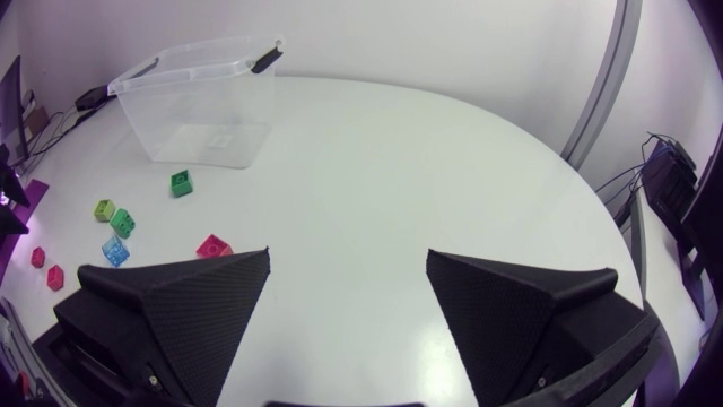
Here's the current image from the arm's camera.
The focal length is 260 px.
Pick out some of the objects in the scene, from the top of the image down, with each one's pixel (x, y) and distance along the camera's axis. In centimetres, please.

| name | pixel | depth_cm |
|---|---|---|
| clear plastic container | [207, 103] | 30.1 |
| green toy block | [181, 182] | 32.8 |
| red toy block | [212, 247] | 26.1 |

